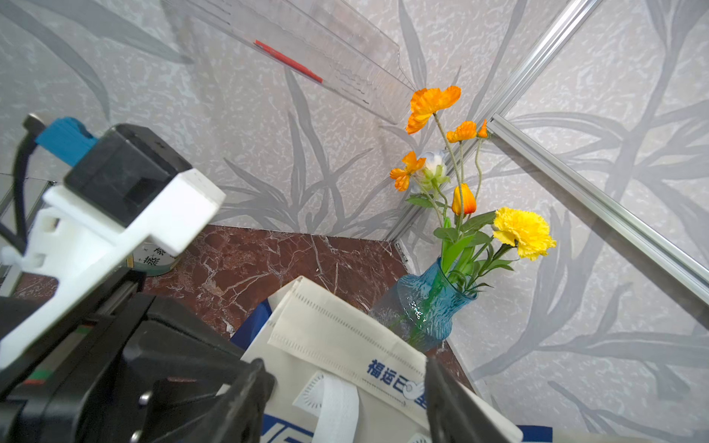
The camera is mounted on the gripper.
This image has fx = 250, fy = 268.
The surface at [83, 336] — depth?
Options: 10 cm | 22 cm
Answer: 10 cm
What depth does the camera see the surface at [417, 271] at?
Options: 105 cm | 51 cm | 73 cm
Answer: 73 cm
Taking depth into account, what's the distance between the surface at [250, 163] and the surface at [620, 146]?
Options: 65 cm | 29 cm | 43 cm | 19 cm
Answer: 65 cm
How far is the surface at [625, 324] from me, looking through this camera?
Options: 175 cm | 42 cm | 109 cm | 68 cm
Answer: 42 cm
